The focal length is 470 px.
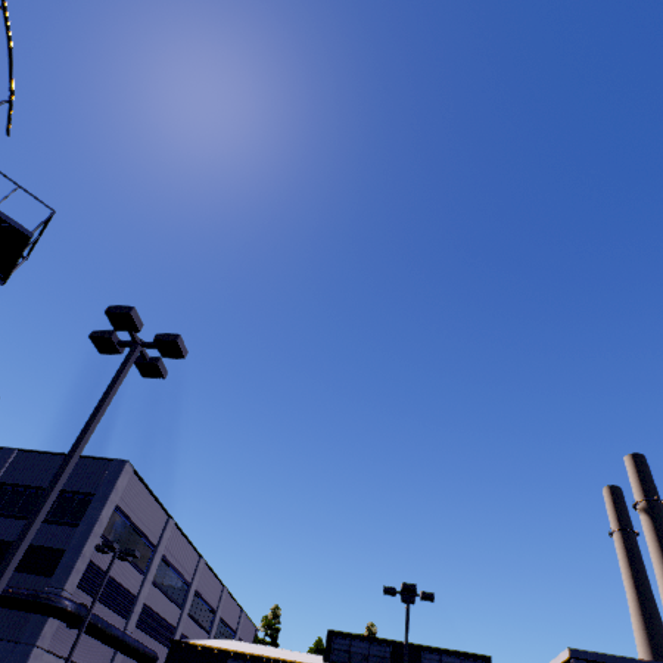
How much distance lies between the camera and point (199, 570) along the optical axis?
3937 cm

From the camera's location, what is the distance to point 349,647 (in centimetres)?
3134

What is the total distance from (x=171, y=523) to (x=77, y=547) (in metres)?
9.94

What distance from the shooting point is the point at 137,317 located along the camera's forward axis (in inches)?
441

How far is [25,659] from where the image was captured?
21214 millimetres

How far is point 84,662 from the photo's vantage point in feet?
83.4

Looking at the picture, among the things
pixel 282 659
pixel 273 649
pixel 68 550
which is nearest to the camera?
pixel 68 550

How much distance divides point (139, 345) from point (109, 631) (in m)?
22.4

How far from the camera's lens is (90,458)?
2914 cm

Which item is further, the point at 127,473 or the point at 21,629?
the point at 127,473

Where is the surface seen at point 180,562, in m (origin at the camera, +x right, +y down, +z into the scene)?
(-12.00, 18.35, 36.32)

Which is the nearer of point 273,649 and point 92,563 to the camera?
point 92,563

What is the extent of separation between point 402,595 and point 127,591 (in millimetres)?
18240

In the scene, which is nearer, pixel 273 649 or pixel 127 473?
pixel 127 473

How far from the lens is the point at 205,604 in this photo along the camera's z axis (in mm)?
41484

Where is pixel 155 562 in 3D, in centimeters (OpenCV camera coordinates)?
(-1240, 1627, 3218)

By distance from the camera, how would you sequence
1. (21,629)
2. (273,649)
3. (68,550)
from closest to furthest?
(21,629) < (68,550) < (273,649)

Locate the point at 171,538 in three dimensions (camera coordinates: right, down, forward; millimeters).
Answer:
(-12146, 15766, 34800)

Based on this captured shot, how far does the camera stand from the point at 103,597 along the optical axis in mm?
26946

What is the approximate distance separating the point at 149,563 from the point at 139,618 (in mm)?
3411

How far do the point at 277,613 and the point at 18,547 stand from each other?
2170 inches

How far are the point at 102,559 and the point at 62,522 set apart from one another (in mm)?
3153

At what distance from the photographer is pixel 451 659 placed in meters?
30.4
